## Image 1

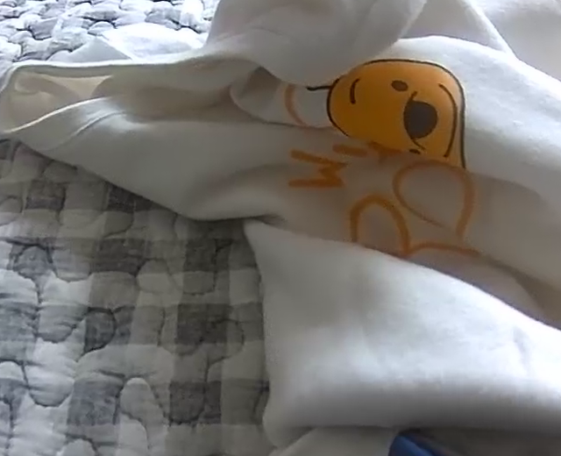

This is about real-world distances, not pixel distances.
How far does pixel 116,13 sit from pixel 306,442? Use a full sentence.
The 3D distance between pixel 306,442 and pixel 116,13 comes to 259 mm.
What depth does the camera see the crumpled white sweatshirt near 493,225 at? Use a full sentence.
The distance between the camera and the crumpled white sweatshirt near 493,225 comes out to 203 mm.
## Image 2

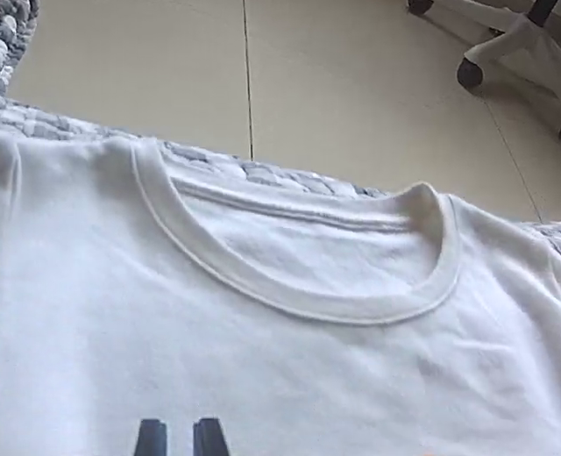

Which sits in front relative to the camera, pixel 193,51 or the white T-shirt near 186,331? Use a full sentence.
Of pixel 193,51 and the white T-shirt near 186,331, the lower depth value goes to the white T-shirt near 186,331.
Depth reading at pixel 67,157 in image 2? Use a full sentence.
The distance between the lens and pixel 67,157 in image 2 is 241 mm.
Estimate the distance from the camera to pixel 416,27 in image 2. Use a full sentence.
The estimated depth of pixel 416,27 in image 2 from the camera is 1618 mm.
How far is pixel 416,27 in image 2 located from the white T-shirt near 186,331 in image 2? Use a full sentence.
distance from pixel 416,27 in image 2 to the white T-shirt near 186,331 in image 2 is roughly 1557 mm
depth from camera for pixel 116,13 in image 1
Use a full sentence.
Relative to the camera, pixel 116,13 in image 1 sits at a depth of 333 mm.
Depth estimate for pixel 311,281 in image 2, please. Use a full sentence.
The camera sees pixel 311,281 in image 2 at a depth of 257 mm.
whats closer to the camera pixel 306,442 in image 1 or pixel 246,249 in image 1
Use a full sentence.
Out of pixel 306,442 in image 1 and pixel 246,249 in image 1, closest to the camera is pixel 306,442 in image 1.
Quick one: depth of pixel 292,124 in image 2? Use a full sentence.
The camera is separated from pixel 292,124 in image 2 by 1088 mm.
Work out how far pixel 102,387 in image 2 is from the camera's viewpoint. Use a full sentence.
The range from the camera to pixel 102,387 in image 2 is 188 mm.
